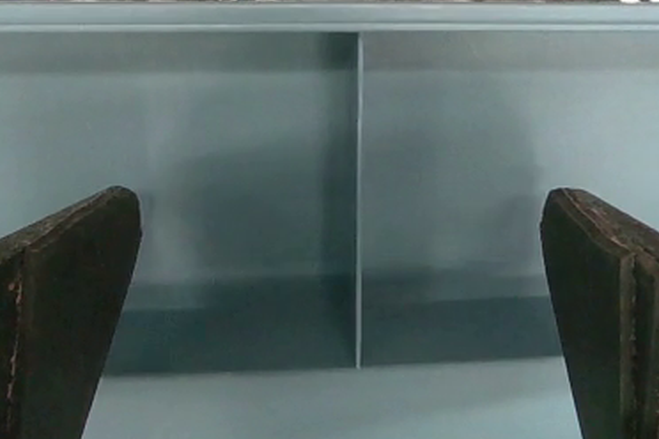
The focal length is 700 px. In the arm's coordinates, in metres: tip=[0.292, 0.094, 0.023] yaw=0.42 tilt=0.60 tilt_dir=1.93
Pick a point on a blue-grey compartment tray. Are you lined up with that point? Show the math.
Blue-grey compartment tray: pixel (333, 367)
Going straight down, the gripper lands at: (338, 178)
Offset right in the picture ≈ -0.001 m
Offset up in the picture ≈ -0.038 m
Picture right, in the arm's axes = (cos(yaw), sin(yaw)) = (cos(0.42), sin(0.42)) = (0.913, 0.408)
Picture up, in the arm's axes = (-sin(yaw), cos(yaw)) = (-0.408, 0.913)
Move = offset right × picture right + offset up × picture up = -0.001 × (0.913, 0.408) + (-0.038) × (-0.408, 0.913) = (0.015, -0.035) m
New position = tip + move = (0.292, 0.094) + (0.015, -0.035) = (0.307, 0.059) m
Distance to move = √(0.015² + (-0.035)²) = 0.038 m
Lined up (within 0.02 m)? 0.038 ≥ 0.02, so no
